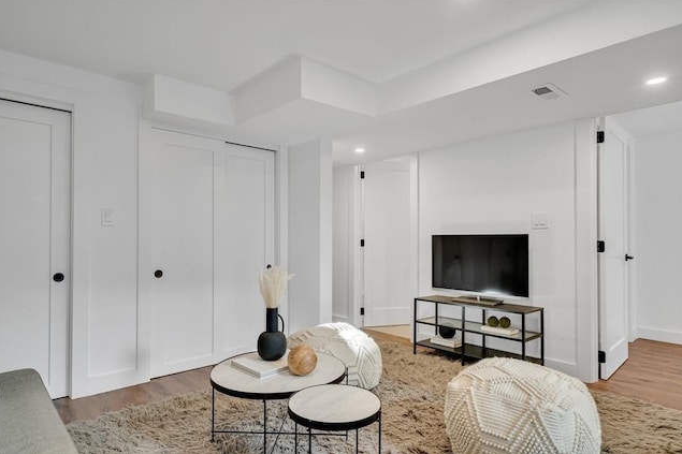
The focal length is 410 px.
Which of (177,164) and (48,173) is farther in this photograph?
(177,164)

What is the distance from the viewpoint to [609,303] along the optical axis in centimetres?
342

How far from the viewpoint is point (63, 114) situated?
2987 mm

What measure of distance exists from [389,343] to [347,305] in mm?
1157

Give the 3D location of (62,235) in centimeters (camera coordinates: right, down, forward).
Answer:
(-202, 6, 296)

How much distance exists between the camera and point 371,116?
3213mm

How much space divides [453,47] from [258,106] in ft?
4.99

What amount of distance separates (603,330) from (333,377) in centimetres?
240

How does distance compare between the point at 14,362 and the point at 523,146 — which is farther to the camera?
the point at 523,146

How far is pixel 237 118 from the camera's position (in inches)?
137

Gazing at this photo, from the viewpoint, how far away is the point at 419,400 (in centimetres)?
278

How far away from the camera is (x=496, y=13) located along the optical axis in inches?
86.8

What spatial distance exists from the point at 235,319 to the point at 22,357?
5.44ft

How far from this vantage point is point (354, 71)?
9.79 feet

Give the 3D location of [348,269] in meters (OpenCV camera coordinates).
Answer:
(0.10, 0.56, 5.35)

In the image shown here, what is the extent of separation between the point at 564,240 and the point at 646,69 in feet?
4.83

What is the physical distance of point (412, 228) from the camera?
4482 millimetres

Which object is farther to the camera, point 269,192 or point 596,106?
point 269,192

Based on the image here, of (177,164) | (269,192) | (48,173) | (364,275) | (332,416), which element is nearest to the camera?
(332,416)

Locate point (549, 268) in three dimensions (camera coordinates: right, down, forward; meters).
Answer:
(1.75, 0.35, 3.44)

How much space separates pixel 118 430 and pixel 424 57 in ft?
9.87

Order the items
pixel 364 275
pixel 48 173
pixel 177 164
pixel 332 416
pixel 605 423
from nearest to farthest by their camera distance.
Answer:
pixel 332 416, pixel 605 423, pixel 48 173, pixel 177 164, pixel 364 275

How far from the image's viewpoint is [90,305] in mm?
3011
